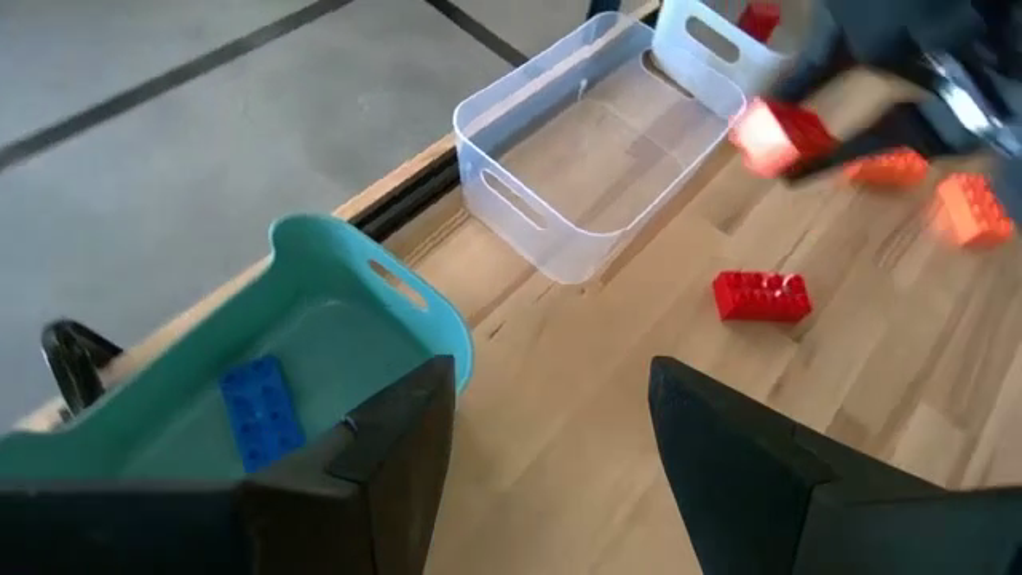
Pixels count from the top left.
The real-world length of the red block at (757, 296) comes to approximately 2.7 in.
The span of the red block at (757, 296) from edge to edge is 1.4 in.
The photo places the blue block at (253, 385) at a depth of 11.8 in.
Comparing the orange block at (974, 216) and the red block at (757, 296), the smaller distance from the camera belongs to the red block.
